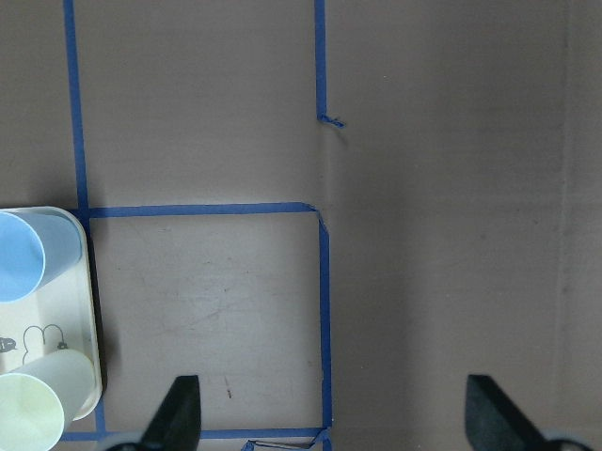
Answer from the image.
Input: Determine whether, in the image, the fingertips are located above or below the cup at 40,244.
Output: Below.
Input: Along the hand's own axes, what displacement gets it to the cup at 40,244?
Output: Left by 231 millimeters; up by 20 millimeters; forward by 202 millimeters.
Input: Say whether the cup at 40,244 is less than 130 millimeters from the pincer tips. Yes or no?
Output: No.
